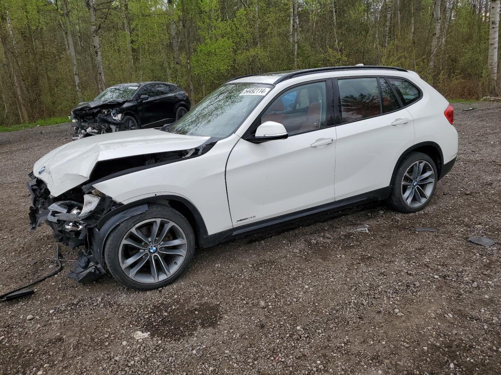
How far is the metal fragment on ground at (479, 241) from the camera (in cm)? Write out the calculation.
Endpoints: (470, 237), (494, 244)
True size ≈ 27.3 cm
Apparent size = √((494 − 470)² + (244 − 237)²) = 25 px
Focal length ≈ 360 px
Distance from the camera = focal length × true size ÷ apparent size = 360 × 27.3 ÷ 25 = 393.1 cm
